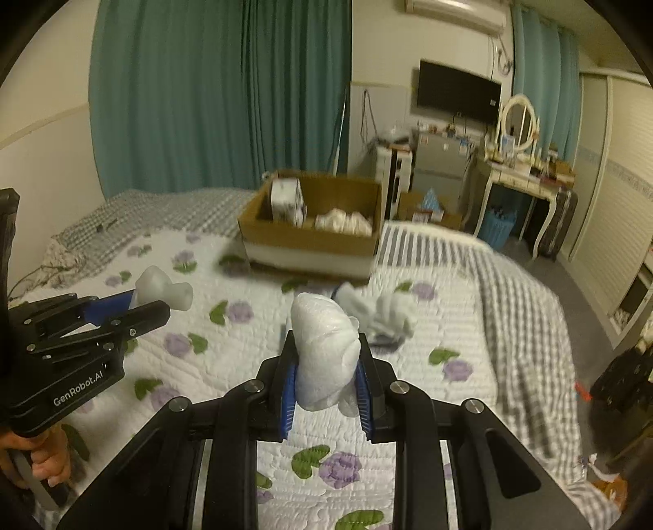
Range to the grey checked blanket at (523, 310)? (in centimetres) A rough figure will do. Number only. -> 34
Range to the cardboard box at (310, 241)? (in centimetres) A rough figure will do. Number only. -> 37
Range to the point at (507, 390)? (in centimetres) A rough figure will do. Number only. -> 25
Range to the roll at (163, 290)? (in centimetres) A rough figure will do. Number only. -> 15
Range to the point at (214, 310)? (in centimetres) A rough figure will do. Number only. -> 37
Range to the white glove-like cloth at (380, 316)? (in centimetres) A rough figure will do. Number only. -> 33
